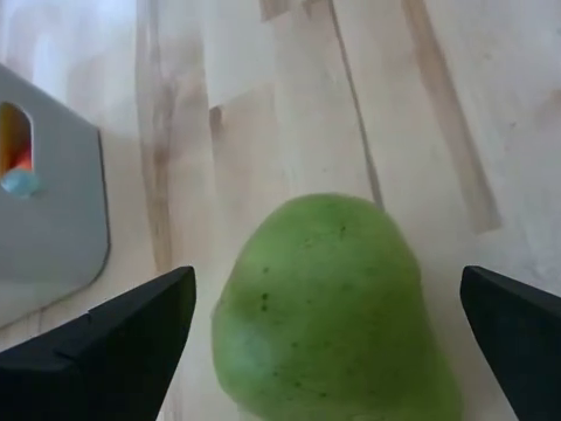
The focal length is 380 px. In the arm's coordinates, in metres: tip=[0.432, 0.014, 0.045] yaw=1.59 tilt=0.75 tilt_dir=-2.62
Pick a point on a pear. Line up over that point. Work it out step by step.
Pear: pixel (327, 305)
Going straight down, the gripper lands at: (331, 280)
Error right in the picture: about 0.000 m
Error up in the picture: about -0.007 m
Picture right, in the arm's axes = (cos(yaw), sin(yaw)) = (cos(1.59), sin(1.59)) = (-0.019, 1.000)
Picture up, in the arm's axes = (-sin(yaw), cos(yaw)) = (-1.000, -0.019)
Move = error right * picture right + error up * picture up = 0.000 * (-0.019, 1.000) + (-0.007) * (-1.000, -0.019) = (0.007, 0.000) m
Goal = tip + move = (0.432, 0.014) + (0.007, 0.000) = (0.439, 0.014) m
Distance to move = sqrt(0.007^2 + 0.000^2) = 0.007 m
Lined up to begin with (within 0.02 m)? 0.007 < 0.02, so yes
